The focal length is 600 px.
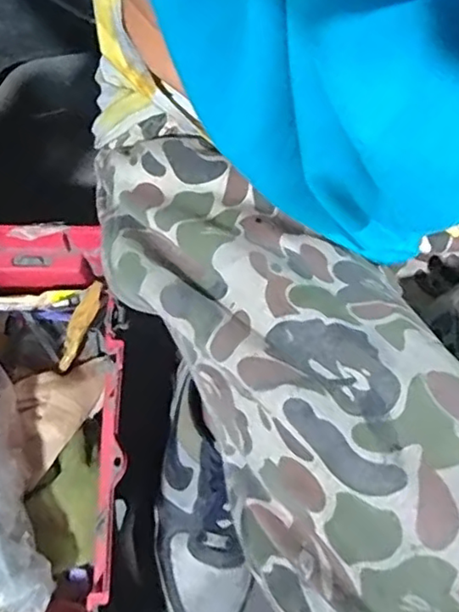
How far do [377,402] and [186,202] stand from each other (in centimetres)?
15.4

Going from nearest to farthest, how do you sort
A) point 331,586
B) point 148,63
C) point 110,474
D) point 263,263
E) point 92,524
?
point 331,586
point 263,263
point 148,63
point 110,474
point 92,524

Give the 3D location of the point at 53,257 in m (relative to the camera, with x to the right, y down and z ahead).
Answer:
(-0.182, -0.051, 0.608)

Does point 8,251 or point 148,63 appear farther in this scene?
point 8,251

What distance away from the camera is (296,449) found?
0.925 ft

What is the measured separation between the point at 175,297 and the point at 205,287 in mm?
22

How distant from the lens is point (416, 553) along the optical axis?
0.246 m

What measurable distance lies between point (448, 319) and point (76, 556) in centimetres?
41.8

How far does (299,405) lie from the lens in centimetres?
27.2

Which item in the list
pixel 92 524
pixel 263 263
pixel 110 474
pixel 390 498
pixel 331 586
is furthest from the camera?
pixel 92 524

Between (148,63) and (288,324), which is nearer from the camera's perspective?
(288,324)

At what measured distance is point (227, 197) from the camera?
1.136ft

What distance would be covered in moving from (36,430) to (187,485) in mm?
158

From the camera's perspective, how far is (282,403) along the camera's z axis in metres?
0.276

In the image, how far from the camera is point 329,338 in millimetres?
282

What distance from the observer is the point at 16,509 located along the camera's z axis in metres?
0.543

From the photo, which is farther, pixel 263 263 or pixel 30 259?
pixel 30 259

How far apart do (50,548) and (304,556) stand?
0.371 metres

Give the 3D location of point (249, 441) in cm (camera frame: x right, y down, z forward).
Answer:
(0.8, 6.4, 31.1)

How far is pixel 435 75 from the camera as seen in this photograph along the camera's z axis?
19.3 cm

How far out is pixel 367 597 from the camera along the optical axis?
0.261 metres

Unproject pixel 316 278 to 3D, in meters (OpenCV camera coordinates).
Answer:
(0.043, -0.015, 0.307)

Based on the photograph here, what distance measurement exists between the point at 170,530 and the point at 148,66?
0.457 metres
